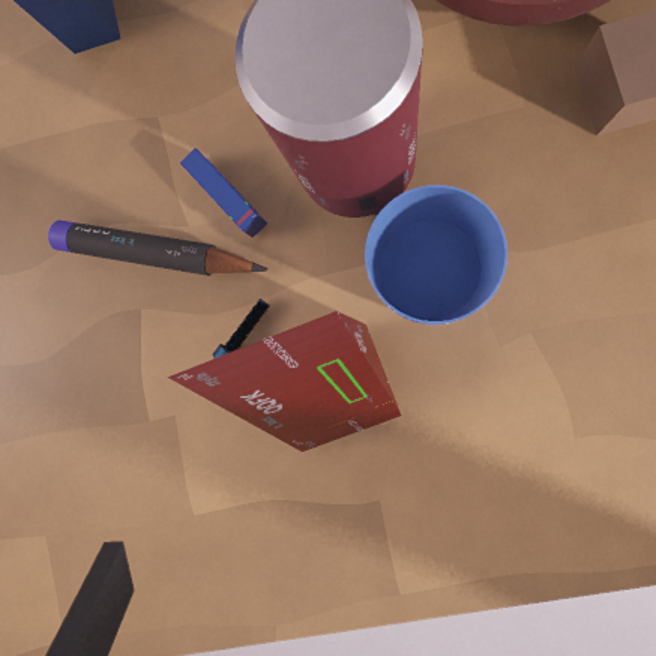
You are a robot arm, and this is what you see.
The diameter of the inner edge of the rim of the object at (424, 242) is 2.4 inches.
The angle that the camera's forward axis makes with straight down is 8°.
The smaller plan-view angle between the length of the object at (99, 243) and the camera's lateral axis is 10°.
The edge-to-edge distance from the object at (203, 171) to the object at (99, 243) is 0.5 inches.
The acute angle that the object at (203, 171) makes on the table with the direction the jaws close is 49°.
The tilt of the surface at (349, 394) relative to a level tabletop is 68°.
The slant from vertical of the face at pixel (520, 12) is 4°.
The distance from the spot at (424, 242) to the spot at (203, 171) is 5.0 inches.
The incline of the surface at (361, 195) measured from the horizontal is 90°.
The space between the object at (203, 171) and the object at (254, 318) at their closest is 1.4 inches.
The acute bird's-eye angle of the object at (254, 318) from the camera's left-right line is 53°.
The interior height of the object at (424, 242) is 1.9 inches.
